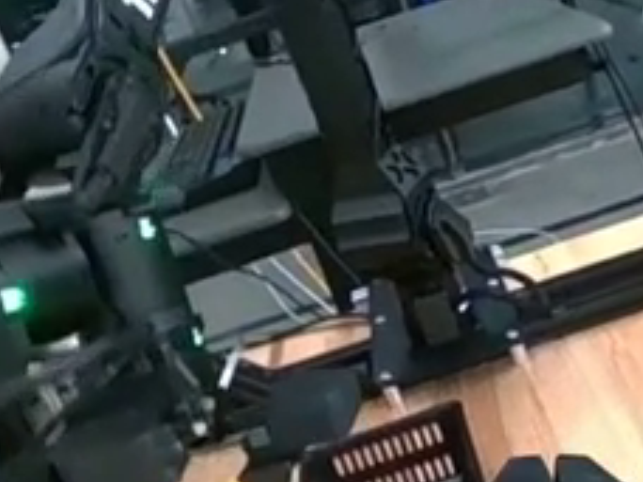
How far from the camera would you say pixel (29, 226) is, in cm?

38.4 centimeters

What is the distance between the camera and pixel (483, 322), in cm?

73.5 centimeters

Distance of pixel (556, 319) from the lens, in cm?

74.0 centimeters

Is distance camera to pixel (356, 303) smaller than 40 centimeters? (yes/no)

No

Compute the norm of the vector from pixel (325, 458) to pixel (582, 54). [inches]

26.8 inches

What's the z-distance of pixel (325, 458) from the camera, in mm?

612 millimeters

